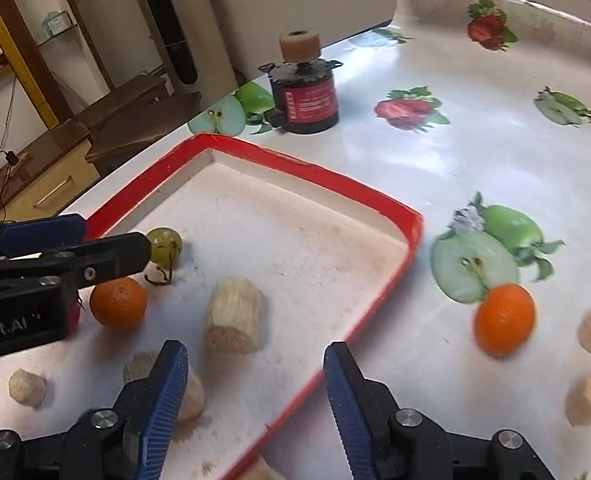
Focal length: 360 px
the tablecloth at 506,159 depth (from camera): 260 millimeters.
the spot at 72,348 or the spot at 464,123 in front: The spot at 72,348.
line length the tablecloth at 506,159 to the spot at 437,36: 289 millimeters.
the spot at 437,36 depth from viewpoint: 435 millimeters.
